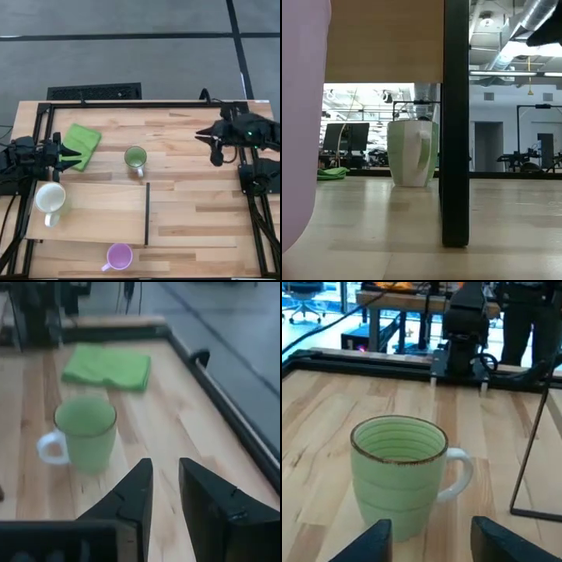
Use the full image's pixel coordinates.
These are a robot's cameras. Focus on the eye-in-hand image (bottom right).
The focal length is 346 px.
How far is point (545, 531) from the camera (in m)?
0.375
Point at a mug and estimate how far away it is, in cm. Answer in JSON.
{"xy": [399, 477], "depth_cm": 28.4}
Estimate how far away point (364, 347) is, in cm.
247.9
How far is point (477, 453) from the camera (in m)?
0.506
